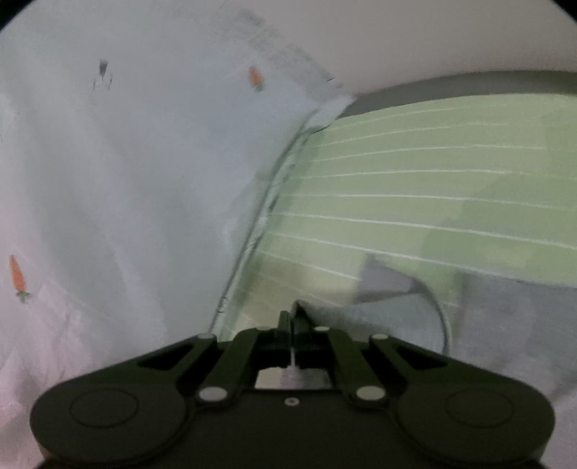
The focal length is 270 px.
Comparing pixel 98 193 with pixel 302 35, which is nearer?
pixel 98 193

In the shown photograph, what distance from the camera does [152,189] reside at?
0.319m

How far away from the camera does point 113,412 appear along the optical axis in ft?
0.132

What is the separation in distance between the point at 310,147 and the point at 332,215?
0.571 feet

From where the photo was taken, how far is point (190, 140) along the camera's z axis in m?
0.329

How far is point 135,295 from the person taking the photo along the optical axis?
335 millimetres

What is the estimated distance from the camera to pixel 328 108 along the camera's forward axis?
0.465m

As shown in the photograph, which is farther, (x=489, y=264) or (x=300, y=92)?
(x=300, y=92)

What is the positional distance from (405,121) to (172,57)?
1.090 ft

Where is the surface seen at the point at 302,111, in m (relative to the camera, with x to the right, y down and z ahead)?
(0.015, -0.260, 0.460)

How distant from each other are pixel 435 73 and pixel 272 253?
1.341ft

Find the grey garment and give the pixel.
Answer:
[389, 314]

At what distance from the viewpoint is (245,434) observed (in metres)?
0.042

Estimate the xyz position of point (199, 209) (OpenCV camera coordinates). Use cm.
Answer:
(-13.9, -5.8, 37.2)

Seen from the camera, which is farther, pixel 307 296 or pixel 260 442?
pixel 307 296

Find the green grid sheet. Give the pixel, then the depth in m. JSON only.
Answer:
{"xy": [432, 201], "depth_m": 0.245}

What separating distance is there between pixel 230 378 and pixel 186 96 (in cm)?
36.6

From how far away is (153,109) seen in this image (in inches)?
11.22

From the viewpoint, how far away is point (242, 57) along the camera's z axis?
1.096 feet
